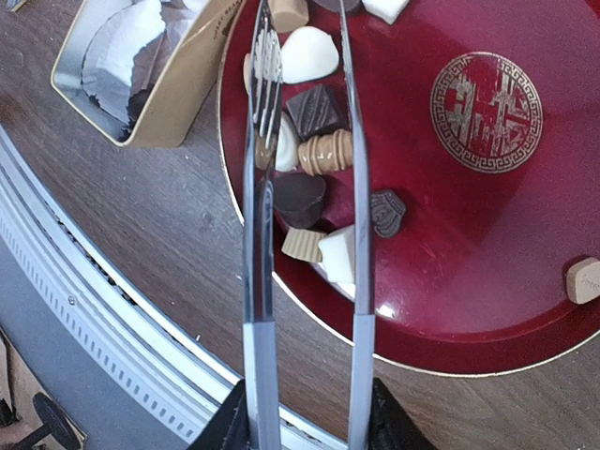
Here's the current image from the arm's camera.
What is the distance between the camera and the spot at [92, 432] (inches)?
12.3
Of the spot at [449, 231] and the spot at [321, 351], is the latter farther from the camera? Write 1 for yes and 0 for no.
1
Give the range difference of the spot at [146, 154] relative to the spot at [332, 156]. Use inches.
2.0
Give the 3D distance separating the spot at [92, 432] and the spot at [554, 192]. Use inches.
22.5
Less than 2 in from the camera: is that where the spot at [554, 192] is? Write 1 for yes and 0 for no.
0
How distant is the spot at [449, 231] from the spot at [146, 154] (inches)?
8.3
